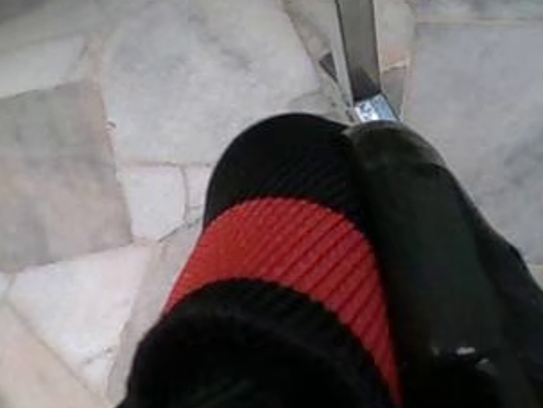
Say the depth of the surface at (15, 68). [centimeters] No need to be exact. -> 101cm
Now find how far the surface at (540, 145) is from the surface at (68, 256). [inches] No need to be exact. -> 22in
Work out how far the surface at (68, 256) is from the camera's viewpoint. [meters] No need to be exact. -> 0.87m
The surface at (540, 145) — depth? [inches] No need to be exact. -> 31in
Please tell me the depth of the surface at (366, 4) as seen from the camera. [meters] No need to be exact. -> 0.36m
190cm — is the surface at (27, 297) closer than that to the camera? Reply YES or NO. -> YES
